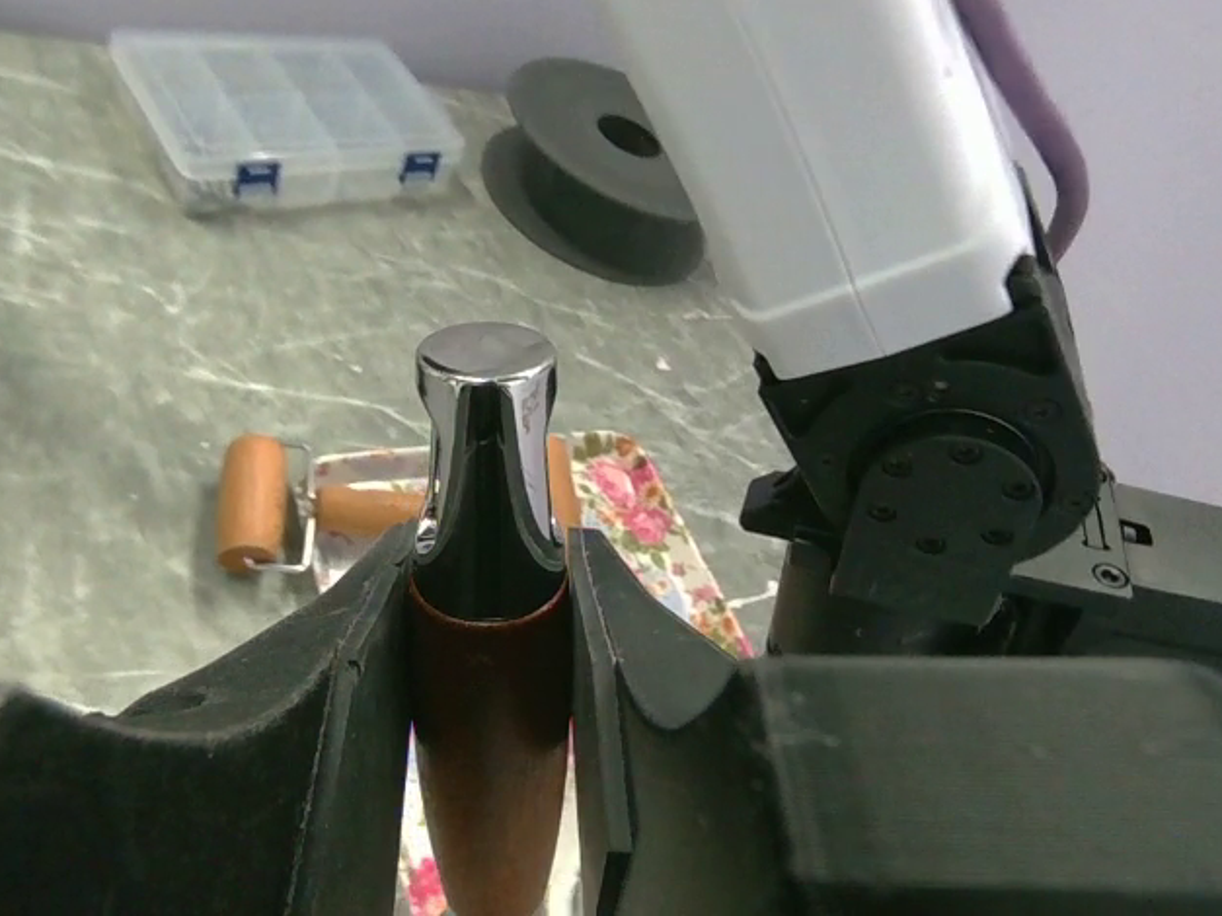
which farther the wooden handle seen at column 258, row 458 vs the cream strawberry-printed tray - the cream strawberry-printed tray
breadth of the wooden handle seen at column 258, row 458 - 1.1 inches
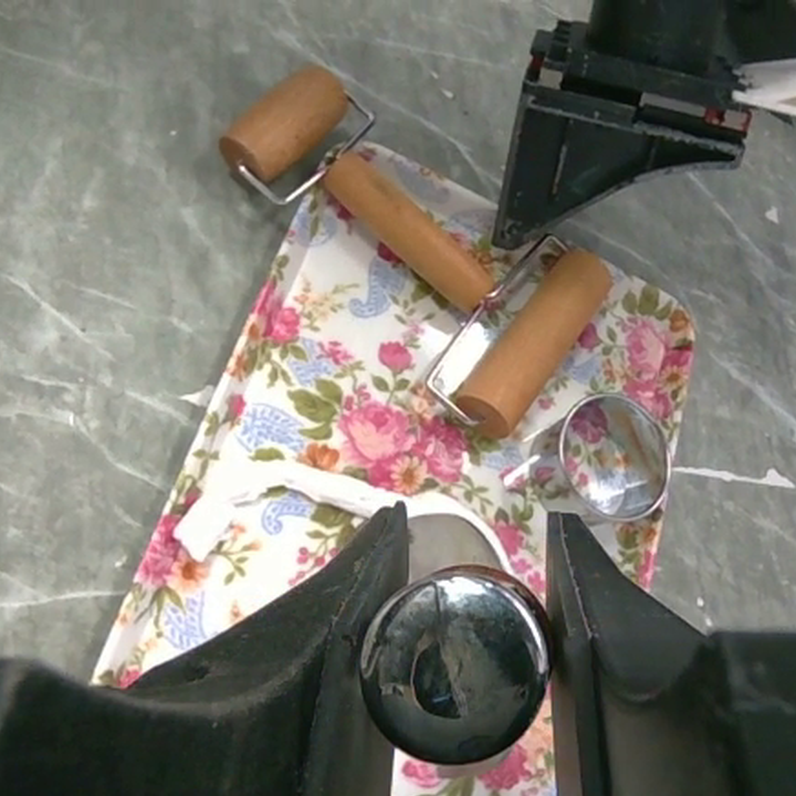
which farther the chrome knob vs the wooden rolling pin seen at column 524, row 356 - the wooden rolling pin
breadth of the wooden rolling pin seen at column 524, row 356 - 1.2 inches
